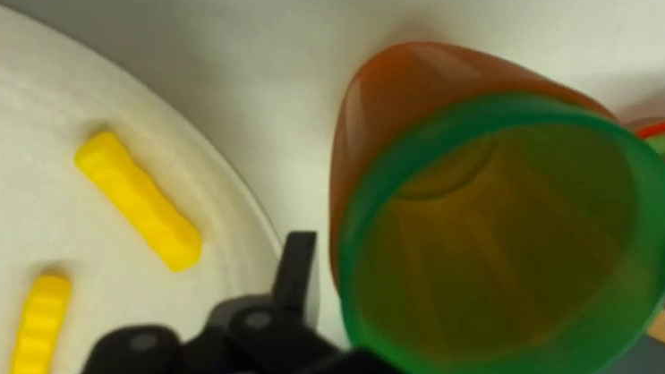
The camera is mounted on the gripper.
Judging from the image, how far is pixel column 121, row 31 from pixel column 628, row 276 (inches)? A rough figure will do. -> The distance is about 6 inches.
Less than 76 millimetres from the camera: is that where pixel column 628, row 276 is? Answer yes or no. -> No
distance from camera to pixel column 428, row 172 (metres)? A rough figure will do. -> Approximately 0.22 metres.
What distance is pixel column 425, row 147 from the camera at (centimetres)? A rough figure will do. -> It's roughly 13 centimetres from the lens.
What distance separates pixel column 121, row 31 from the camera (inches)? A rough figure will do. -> Approximately 8 inches.
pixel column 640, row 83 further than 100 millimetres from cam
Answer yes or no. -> Yes
